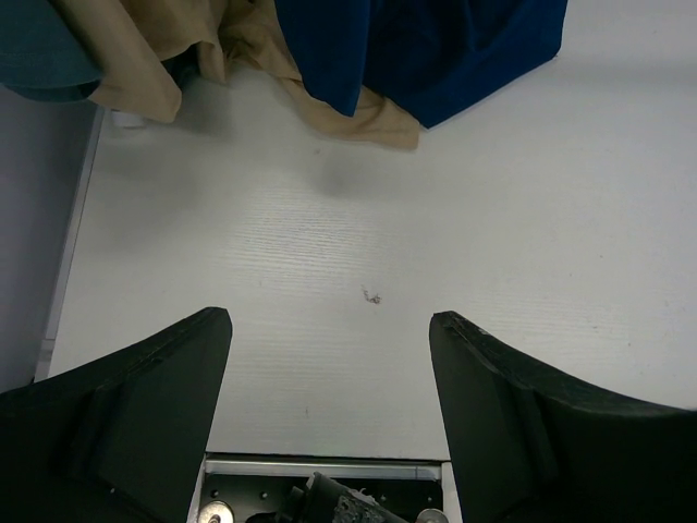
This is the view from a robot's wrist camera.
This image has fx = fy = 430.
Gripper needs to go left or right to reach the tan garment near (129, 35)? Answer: Left.
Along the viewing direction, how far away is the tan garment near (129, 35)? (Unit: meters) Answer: 0.270 m.
